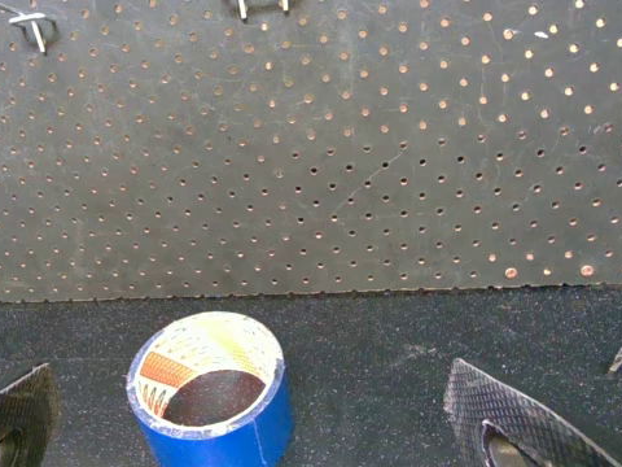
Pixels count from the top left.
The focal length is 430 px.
Before approaching the tape roll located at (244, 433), the arm must first move 0.5 centimeters to the left and 10.8 centimeters down.
Seen from the wrist camera, the pegboard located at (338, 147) is offset from the fingertips by 5.7 centimeters to the right.
The camera is separated from the tape roll by 20.6 centimeters.
Only counting the approach direction, the pegboard is forward of the fingertip plane by 22.3 centimeters.
